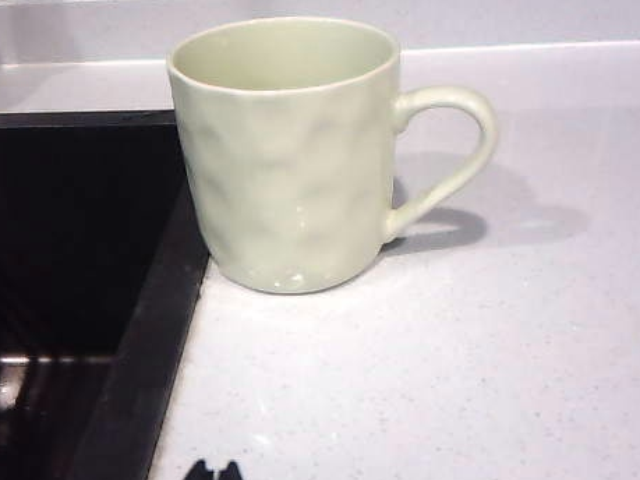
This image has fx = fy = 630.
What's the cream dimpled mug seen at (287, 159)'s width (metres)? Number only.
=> 0.121
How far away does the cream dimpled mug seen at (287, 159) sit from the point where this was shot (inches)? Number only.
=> 8.9
